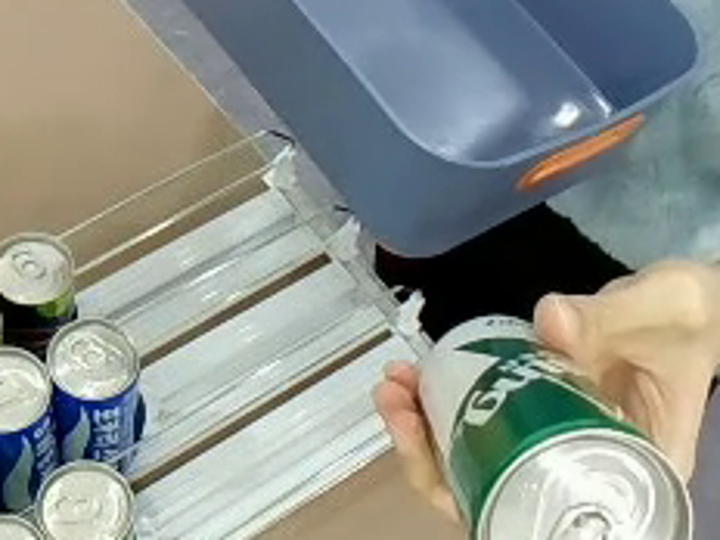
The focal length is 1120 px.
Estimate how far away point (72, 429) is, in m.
0.643
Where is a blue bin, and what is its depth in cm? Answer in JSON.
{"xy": [445, 32], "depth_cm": 61.7}
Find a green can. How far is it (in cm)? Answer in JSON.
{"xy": [88, 498], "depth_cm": 58.4}
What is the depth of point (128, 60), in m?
0.895
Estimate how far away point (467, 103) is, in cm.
59.4
